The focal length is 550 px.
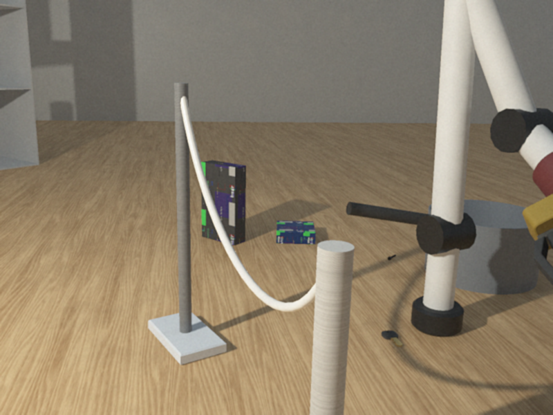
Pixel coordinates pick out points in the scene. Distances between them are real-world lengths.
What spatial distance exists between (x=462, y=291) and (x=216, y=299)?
411 millimetres

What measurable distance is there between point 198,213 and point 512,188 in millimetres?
1026

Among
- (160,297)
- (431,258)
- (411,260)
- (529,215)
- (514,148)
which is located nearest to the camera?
(529,215)

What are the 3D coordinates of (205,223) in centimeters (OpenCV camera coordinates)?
(-15.0, 3.4, 116.1)

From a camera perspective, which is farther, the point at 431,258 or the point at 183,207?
the point at 431,258

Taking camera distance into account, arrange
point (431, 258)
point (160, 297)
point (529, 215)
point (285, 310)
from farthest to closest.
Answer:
1. point (160, 297)
2. point (431, 258)
3. point (529, 215)
4. point (285, 310)

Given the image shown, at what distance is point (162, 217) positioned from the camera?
131.5 cm

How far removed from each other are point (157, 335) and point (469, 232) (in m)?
0.442

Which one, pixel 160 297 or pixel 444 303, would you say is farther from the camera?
pixel 160 297

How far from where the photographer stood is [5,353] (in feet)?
2.255

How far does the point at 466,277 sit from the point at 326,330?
1.826ft

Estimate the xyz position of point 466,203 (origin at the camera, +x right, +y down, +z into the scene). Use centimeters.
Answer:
(37.2, -0.9, 107.0)

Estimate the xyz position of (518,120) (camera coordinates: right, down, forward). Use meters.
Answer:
(0.290, -0.104, 0.655)

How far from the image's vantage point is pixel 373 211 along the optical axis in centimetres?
90.2

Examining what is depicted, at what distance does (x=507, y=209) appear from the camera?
1046 millimetres

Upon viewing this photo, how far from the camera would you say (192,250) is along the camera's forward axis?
42.90 inches

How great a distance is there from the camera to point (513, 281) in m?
0.906

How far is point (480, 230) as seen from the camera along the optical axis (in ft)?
2.915

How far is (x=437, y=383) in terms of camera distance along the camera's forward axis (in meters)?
0.646

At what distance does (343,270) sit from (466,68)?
39.6 cm

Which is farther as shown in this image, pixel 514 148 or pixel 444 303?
pixel 444 303

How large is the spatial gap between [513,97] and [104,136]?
93.19 inches

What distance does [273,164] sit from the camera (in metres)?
2.072
